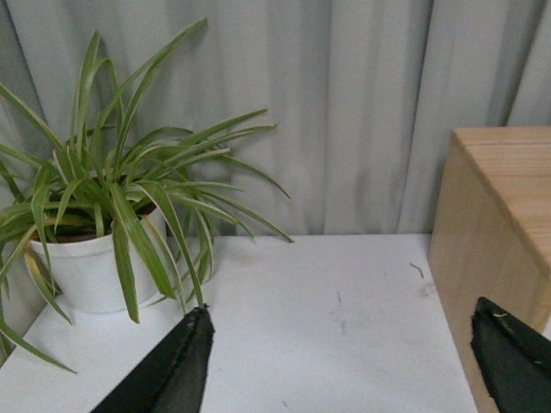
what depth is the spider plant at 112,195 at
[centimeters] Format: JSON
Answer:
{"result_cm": 46.5}
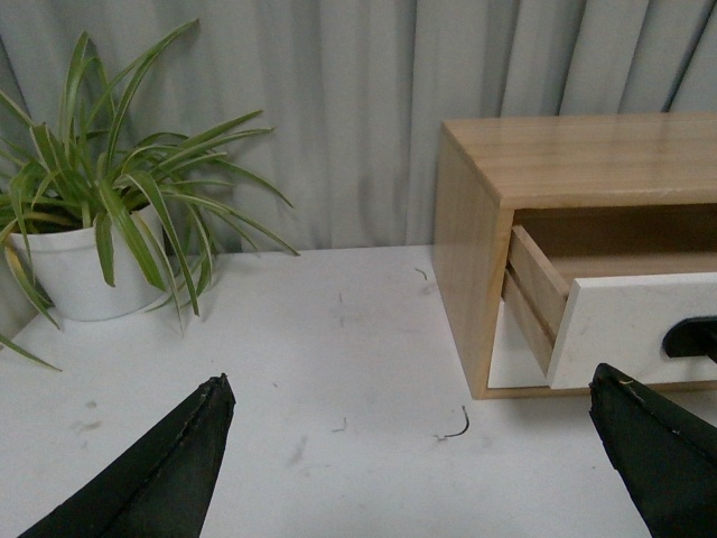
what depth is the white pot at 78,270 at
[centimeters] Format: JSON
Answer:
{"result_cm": 50.2}
